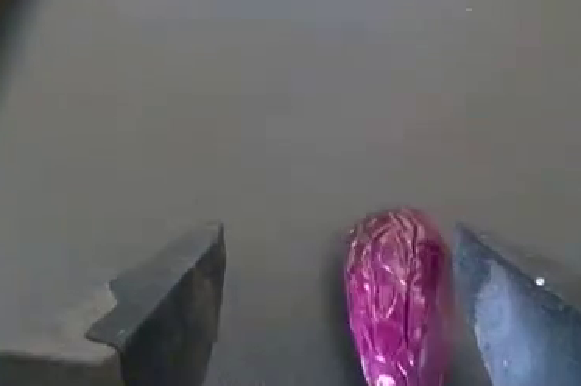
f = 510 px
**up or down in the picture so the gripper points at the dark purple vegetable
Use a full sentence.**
Pointing the TCP at the dark purple vegetable means moving it in the image down.

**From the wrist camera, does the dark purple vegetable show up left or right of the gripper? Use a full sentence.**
In the photo, the dark purple vegetable is found to the right of the gripper.

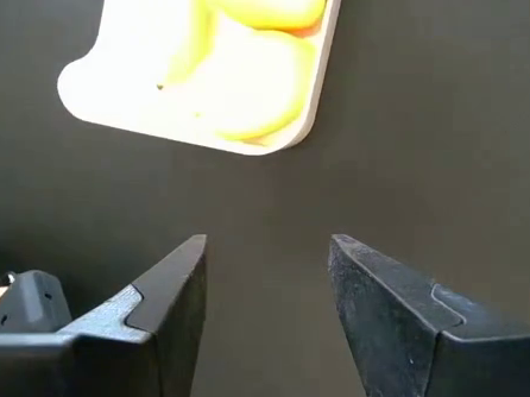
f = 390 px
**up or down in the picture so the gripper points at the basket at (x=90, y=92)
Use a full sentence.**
Pointing the TCP at the basket means moving it in the image up.

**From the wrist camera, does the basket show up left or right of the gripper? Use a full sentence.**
In the photo, the basket is found to the left of the gripper.

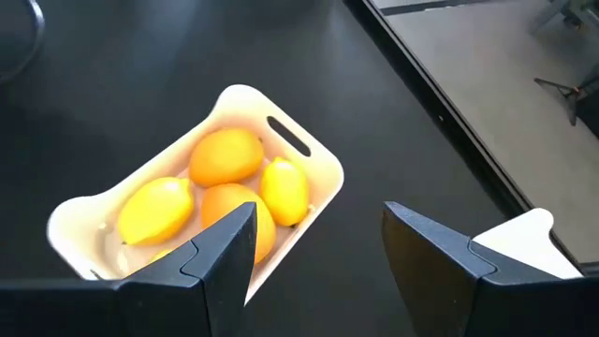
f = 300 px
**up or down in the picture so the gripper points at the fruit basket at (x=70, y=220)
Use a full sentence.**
Pointing the TCP at the fruit basket at (x=70, y=220) means moving it in the image down.

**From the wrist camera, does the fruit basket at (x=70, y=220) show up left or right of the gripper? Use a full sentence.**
In the photo, the fruit basket at (x=70, y=220) is found to the left of the gripper.

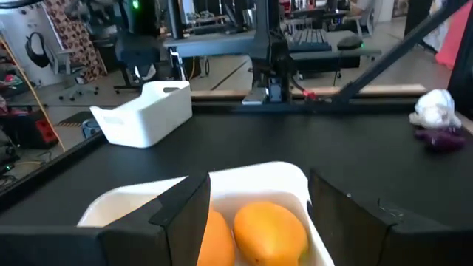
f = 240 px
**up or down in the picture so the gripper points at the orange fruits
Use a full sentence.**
Pointing the TCP at the orange fruits means moving it in the image down.

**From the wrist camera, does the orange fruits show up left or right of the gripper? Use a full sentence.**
In the photo, the orange fruits are found to the right of the gripper.

